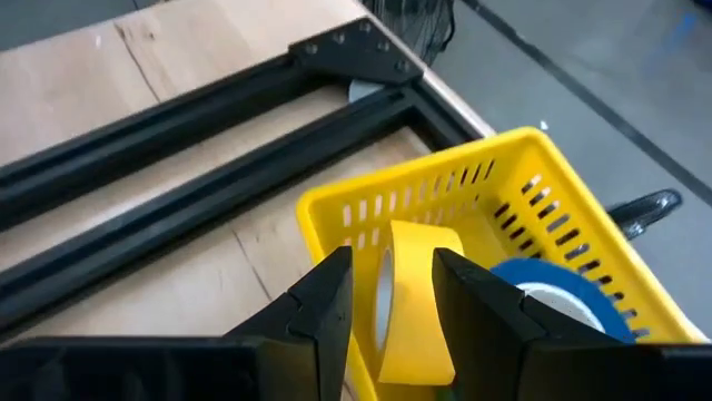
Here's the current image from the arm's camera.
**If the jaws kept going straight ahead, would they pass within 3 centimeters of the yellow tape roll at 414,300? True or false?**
true

